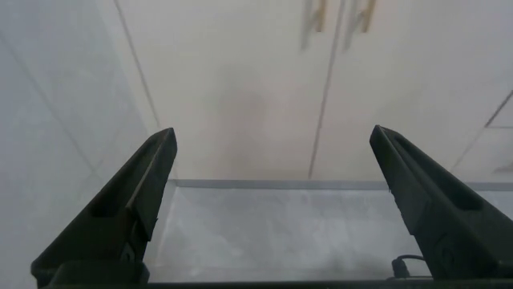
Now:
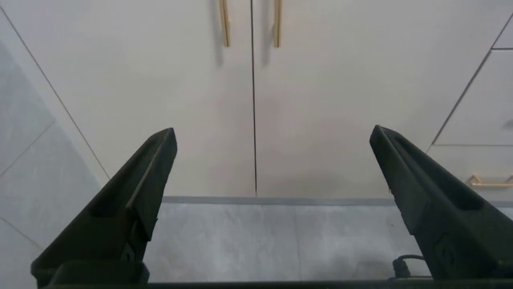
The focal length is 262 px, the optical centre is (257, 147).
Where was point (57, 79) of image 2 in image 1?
[150, 62]
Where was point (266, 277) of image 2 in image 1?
[322, 249]
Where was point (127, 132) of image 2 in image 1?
[203, 113]
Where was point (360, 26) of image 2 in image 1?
[435, 13]
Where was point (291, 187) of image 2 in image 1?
[343, 166]
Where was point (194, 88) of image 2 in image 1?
[276, 70]
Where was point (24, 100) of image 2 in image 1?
[121, 81]
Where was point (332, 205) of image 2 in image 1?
[373, 186]
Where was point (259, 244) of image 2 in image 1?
[311, 220]
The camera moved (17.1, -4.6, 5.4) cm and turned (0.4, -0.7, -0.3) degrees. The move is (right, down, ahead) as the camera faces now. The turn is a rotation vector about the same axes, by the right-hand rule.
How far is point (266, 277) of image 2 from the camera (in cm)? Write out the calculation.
Same point in image 1: (322, 249)
Lens distortion: small
Without the rotation = (322, 249) rotated by (-0.4, 0.7, 0.3) degrees = (325, 252)
Disparity in x = 325 − 266 = 59 px
Pixels from centre = 325 − 257 = 68 px
Depth = (focal length × move right − pixels from centre × move ahead) ÷ disparity = (262 × 17.1 − 68 × 5.4) ÷ 59 = (4480.2 − 367.2) ÷ 59 = 4113 ÷ 59 = 69.7 cm
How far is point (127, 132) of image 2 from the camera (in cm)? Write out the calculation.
Same point in image 1: (203, 113)
Lens distortion: small
Without the rotation = (203, 113) rotated by (-0.4, 0.7, 0.3) degrees = (207, 115)
Disparity in x = 207 − 127 = 80 px
Pixels from centre = 207 − 257 = -50 px
Depth = (focal length × move right − pixels from centre × move ahead) ÷ disparity = (262 × 17.1 − (-50) × 5.4) ÷ 80 = (4480.2 − (-270)) ÷ 80 = 4750.2 ÷ 80 = 59.4 cm
